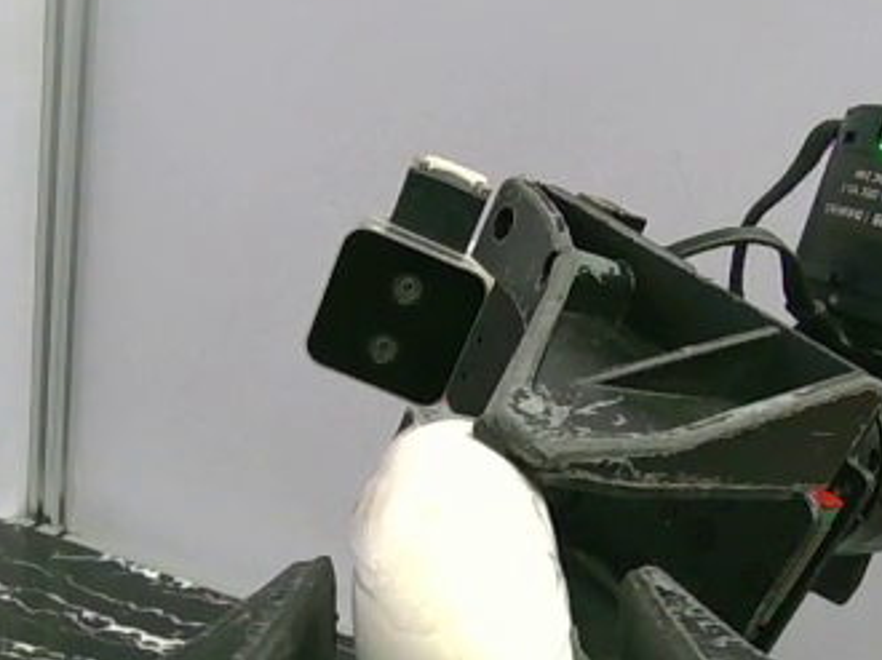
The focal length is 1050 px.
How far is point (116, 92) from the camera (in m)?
0.886
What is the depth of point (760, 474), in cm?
17.3
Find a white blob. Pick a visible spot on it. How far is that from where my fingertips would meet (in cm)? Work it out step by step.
Where the fingertips would meet: at (474, 594), depth ~ 14.9 cm
White blob: at (463, 623), depth ~ 11.5 cm
Ahead = object depth - fingertip depth = 11.5 - 14.9 = -3.4 cm
Right of the fingertips ~ -0.1 cm
Down from the fingertips ~ -0.1 cm
Straight-line distance = sqrt(ahead**2 + right**2 + down**2) = sqrt((-3.4)**2 + (-0.1)**2 + (-0.1)**2) = 3.4 cm
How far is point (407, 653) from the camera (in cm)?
11.5
